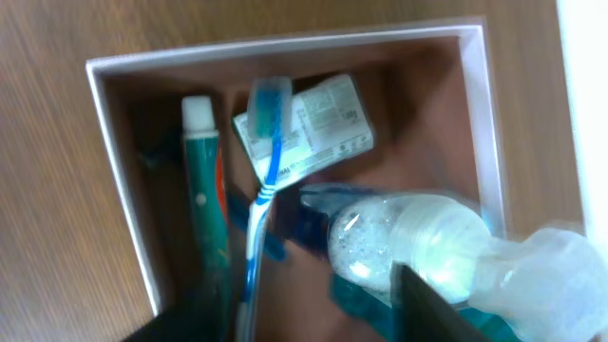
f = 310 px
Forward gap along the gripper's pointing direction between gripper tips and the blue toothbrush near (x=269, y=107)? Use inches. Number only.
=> 5.4
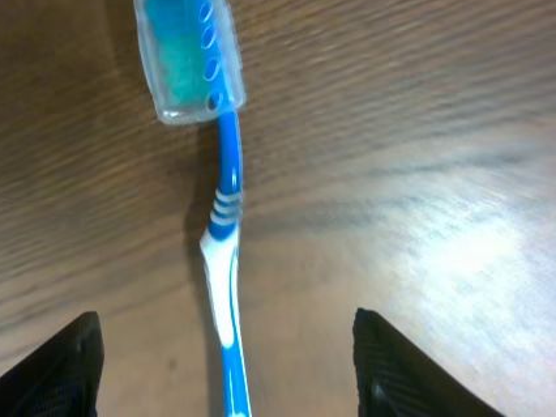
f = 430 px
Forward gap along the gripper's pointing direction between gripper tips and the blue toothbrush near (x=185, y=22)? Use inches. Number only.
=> 1.6
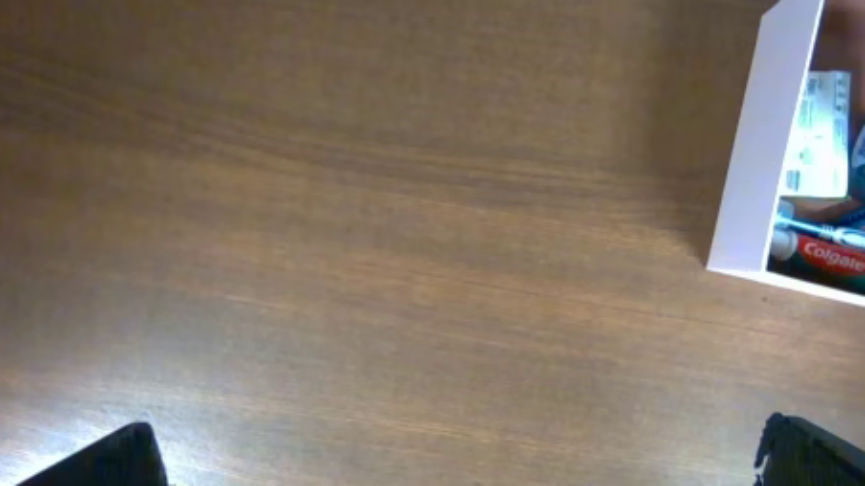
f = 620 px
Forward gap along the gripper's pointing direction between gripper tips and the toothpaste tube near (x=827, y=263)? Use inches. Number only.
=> 12.3
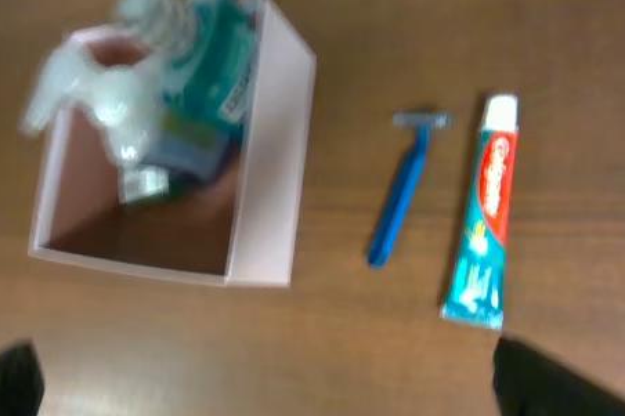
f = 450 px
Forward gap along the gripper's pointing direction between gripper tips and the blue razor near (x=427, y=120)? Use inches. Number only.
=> 9.7
